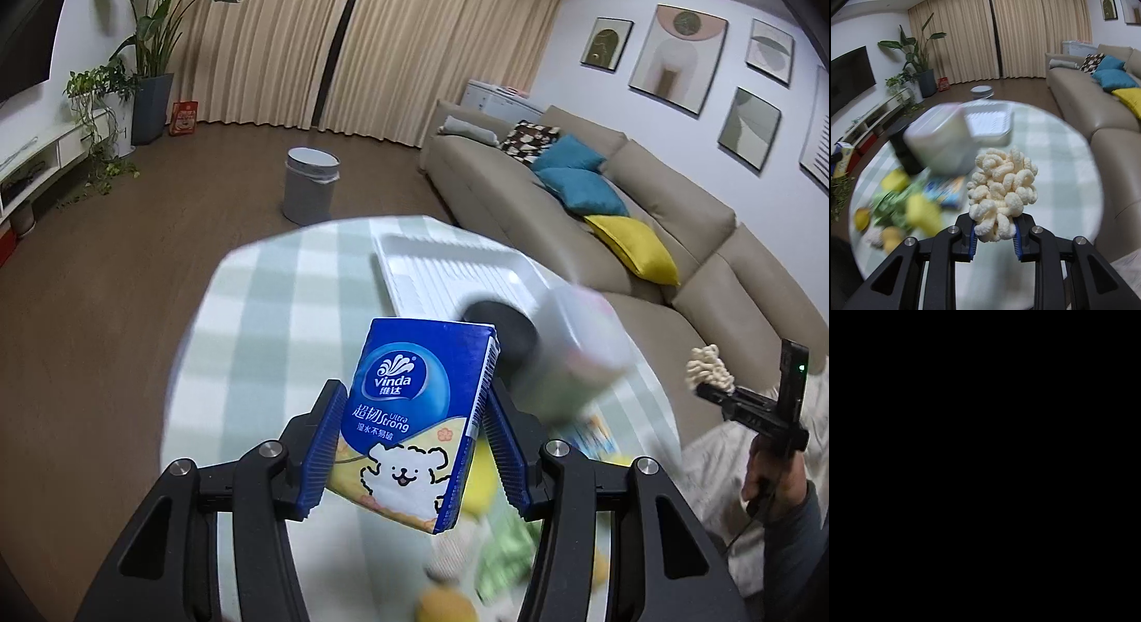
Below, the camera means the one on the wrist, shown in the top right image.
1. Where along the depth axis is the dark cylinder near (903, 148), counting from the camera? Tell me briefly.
Depth: 11.1 inches.
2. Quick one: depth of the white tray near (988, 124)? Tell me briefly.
Estimated at 16.8 inches.
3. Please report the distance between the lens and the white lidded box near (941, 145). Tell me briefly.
Close to 8.8 inches.
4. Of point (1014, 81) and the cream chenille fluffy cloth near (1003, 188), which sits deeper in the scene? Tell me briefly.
Point (1014, 81) is further away.
